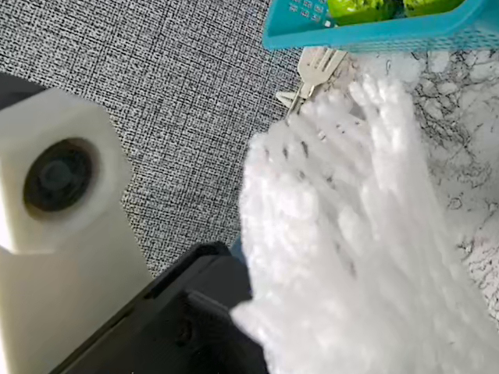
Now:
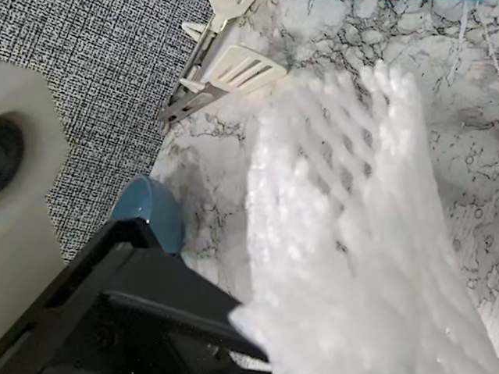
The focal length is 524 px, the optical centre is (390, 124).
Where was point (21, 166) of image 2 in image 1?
moved
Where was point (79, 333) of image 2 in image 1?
moved
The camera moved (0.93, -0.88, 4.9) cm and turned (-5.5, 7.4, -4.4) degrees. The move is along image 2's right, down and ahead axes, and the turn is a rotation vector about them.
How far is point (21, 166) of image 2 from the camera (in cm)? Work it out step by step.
Match in image 1: it moved, so can't triangulate
Depth: about 10.9 cm
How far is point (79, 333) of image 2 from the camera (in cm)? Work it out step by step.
Match in image 1: it moved, so can't triangulate
Depth: about 14.2 cm
